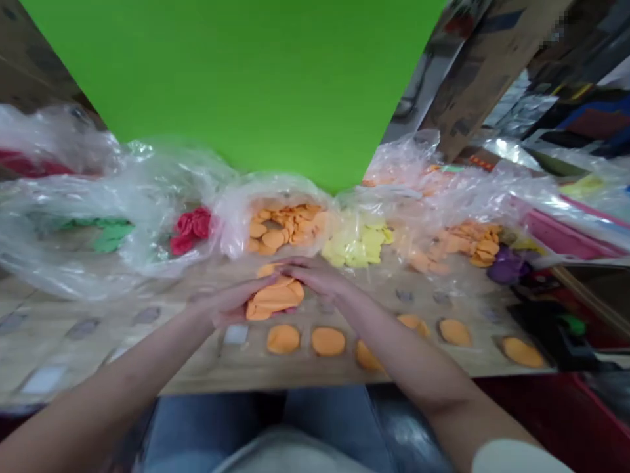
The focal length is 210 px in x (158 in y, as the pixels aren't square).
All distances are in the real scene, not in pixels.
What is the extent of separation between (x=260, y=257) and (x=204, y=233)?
6.74 inches

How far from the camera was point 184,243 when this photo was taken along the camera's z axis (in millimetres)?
482

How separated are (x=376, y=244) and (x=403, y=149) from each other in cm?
45.1

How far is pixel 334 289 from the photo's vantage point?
0.30 m

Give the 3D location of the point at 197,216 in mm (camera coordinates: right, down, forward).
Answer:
(-291, -66, 495)

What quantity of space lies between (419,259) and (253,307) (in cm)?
44.5

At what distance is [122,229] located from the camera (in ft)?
1.66

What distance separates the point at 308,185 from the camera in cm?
47.1

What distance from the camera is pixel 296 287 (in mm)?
308

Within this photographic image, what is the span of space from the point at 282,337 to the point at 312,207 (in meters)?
0.44

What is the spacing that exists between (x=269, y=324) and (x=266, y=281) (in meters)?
0.17

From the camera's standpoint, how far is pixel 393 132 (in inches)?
45.98

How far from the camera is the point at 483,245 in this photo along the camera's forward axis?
0.62 metres

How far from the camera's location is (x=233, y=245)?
0.44 m

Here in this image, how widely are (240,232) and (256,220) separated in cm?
14.9

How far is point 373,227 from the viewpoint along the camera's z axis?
60.5 centimetres

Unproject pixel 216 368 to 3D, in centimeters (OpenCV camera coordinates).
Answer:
(-16.5, 29.2, 34.0)

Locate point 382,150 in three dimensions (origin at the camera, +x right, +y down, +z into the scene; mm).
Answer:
(216, -366, 665)
